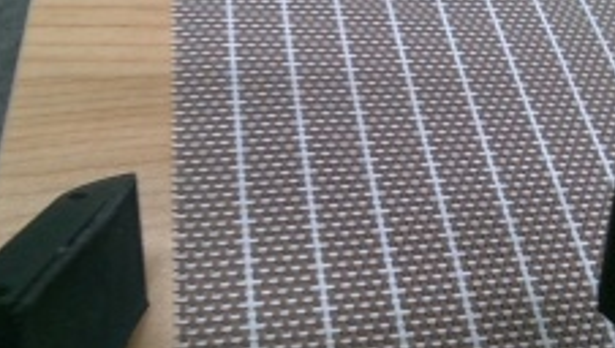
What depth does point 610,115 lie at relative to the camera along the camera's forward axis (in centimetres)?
13.0

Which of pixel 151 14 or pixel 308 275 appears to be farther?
pixel 151 14

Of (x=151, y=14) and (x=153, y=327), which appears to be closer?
(x=153, y=327)

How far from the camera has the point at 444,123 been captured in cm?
12.6

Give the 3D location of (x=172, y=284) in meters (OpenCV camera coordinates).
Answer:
(-0.024, 0.019, 0.104)

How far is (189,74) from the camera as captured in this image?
0.127 m

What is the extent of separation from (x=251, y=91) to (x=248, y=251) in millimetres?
37

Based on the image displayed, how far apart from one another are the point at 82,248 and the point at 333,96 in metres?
0.069

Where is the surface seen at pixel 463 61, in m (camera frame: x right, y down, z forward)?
(0.036, -0.026, 0.135)

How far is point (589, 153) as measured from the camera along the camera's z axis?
0.409 feet

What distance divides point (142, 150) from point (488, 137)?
0.071m

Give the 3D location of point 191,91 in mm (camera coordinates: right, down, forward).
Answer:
(-24, -17, 125)

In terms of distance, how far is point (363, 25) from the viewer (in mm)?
139

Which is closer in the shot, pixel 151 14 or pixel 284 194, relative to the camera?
pixel 284 194

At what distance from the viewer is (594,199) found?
119 mm

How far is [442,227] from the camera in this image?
113 mm

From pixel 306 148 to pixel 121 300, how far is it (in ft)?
0.167

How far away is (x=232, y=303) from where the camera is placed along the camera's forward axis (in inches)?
4.06

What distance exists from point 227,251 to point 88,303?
0.121ft

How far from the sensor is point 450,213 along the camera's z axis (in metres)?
0.115
